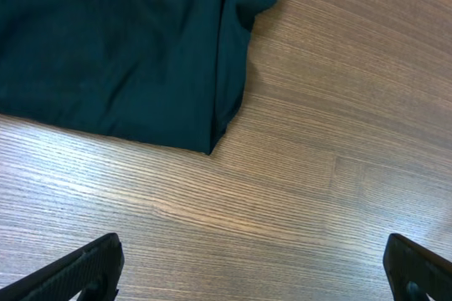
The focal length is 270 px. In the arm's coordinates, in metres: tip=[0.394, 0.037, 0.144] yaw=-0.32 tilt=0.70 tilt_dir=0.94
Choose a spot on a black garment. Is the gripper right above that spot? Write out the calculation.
Black garment: at (120, 68)
Where the gripper would land: (209, 223)
Error right in the picture ≈ -0.079 m
Error up in the picture ≈ 0.119 m
Picture right, in the arm's axes = (cos(yaw), sin(yaw)) = (cos(-0.32), sin(-0.32)) = (0.949, -0.315)
Picture up, in the arm's axes = (-sin(yaw), cos(yaw)) = (0.315, 0.949)
Move = error right × picture right + error up × picture up = -0.079 × (0.949, -0.315) + 0.119 × (0.315, 0.949) = (-0.037, 0.138) m
New position = tip + move = (0.394, 0.037) + (-0.037, 0.138) = (0.357, 0.175) m
Distance to move = √((-0.037)² + 0.138²) = 0.143 m
Lined up (within 0.02 m)? 0.143 ≥ 0.02, so no
